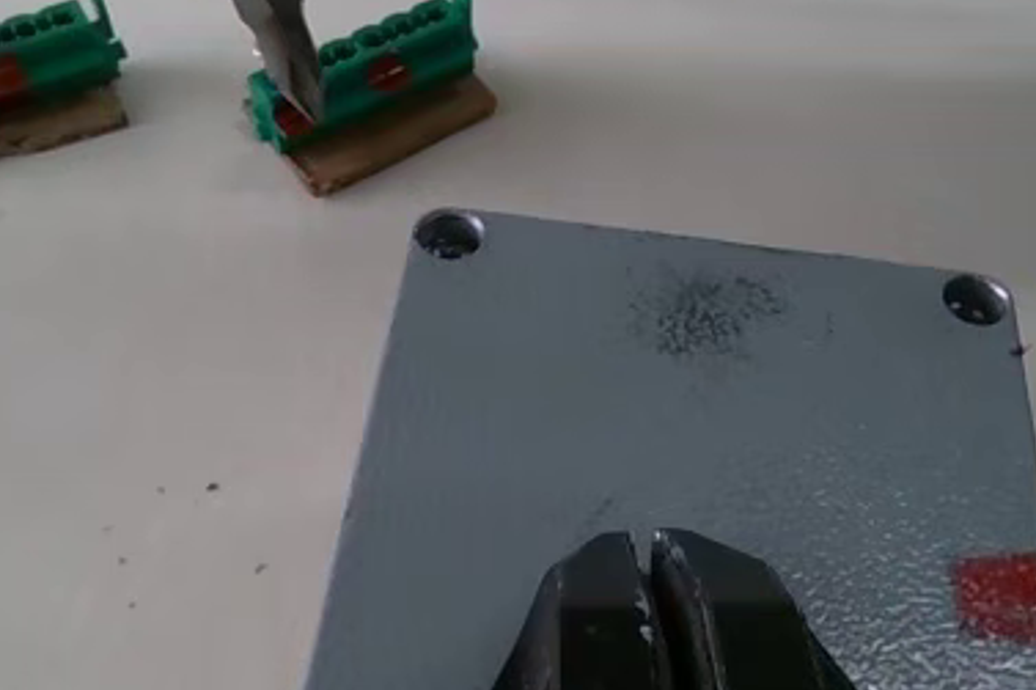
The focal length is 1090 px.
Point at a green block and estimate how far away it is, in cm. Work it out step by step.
Location: (419, 48)
Opposite edges: (254, 122), (472, 22)
Span in pixels = sqrt((472 - 254)^2 + (122 - 22)^2) = 240 px
True span ≈ 4.7 cm
Distance = focal length * true span / span in pixels = 1090 * 4.7 / 240 = 21.3 cm
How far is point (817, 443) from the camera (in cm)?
11.5
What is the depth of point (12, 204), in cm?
20.2
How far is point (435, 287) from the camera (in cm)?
12.4
